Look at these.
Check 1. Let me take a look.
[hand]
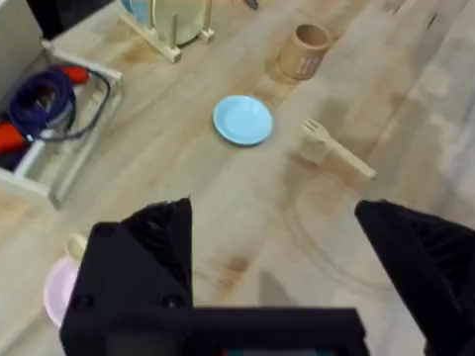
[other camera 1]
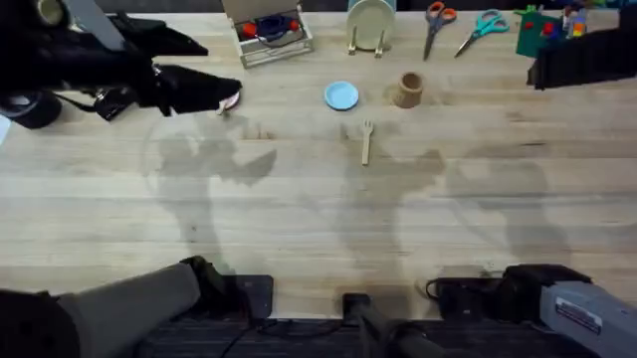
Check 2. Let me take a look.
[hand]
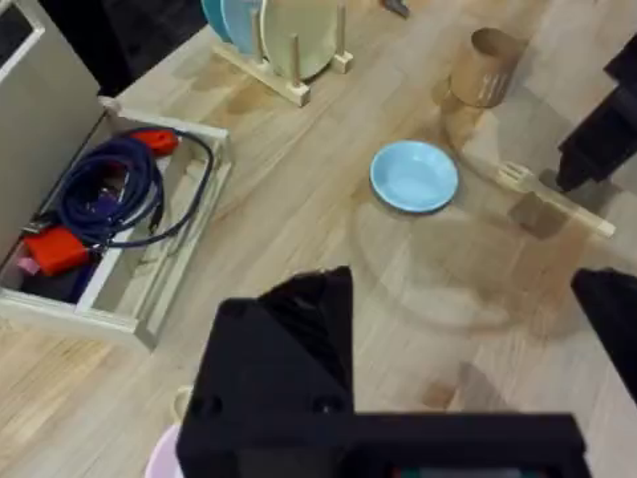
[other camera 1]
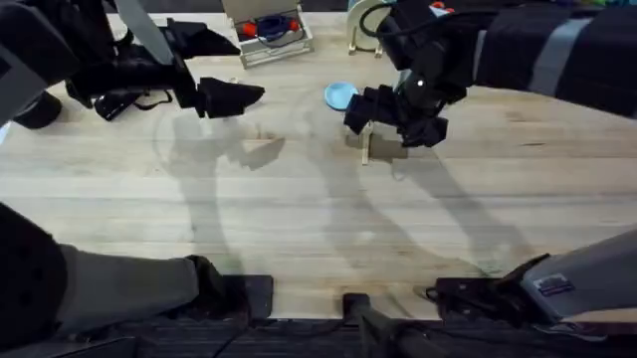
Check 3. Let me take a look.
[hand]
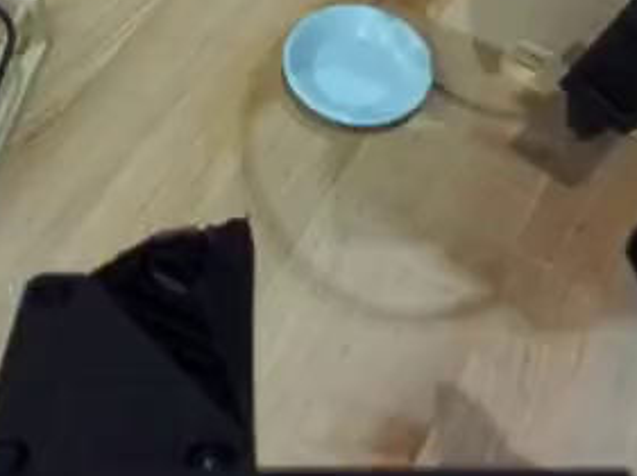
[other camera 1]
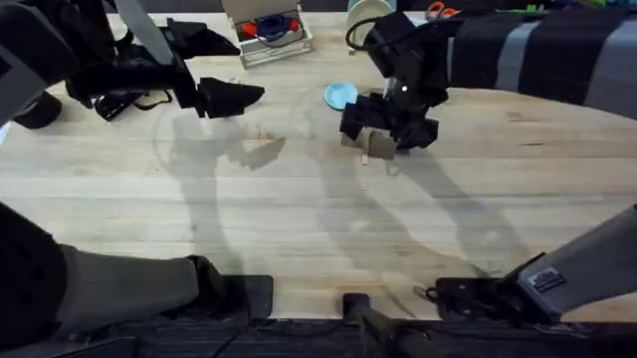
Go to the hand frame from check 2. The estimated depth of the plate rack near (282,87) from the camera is 476 mm.
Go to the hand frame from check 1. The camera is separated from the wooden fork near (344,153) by 479 mm.
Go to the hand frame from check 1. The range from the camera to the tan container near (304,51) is 494 mm.
